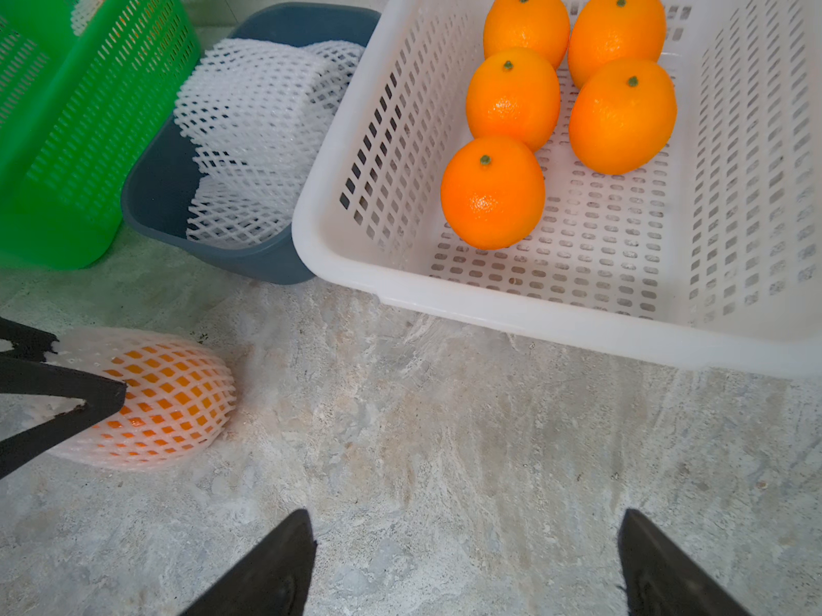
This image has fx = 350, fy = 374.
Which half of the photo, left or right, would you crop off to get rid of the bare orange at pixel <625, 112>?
right
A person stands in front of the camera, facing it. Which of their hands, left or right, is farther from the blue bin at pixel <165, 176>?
left
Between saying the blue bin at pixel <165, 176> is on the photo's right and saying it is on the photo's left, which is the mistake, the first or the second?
the first
